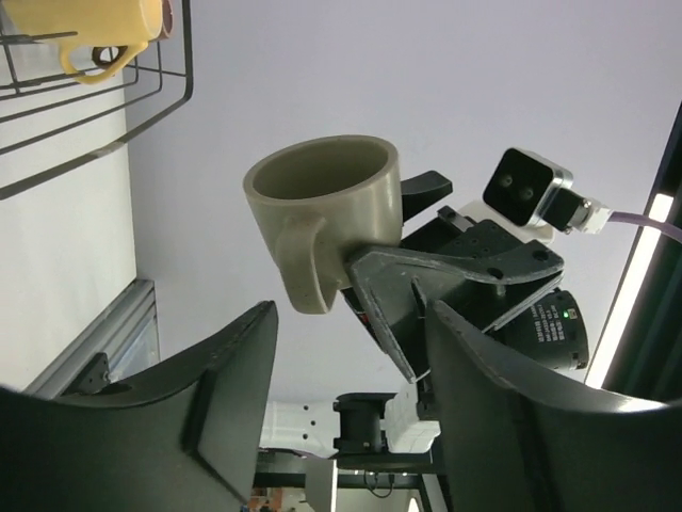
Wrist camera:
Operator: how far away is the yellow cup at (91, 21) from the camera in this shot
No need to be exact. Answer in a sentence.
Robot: The distance from the camera to the yellow cup at (91, 21) is 0.34 metres.
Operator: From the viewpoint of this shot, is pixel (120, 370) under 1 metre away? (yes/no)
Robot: yes
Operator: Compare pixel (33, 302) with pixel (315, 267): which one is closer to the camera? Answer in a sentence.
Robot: Of pixel (315, 267) and pixel (33, 302), the one nearer the lens is pixel (315, 267).
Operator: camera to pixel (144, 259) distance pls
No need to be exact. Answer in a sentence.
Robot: The depth of pixel (144, 259) is 0.76 metres.
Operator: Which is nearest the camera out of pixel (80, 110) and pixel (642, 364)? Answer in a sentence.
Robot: Of pixel (80, 110) and pixel (642, 364), the shallower in depth is pixel (80, 110).
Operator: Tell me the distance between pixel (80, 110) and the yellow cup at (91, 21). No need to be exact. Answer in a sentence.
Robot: Pixel (80, 110) and the yellow cup at (91, 21) sit about 0.18 metres from each other.
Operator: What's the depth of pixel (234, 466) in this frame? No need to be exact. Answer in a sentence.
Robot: Pixel (234, 466) lies at roughly 0.10 metres from the camera.
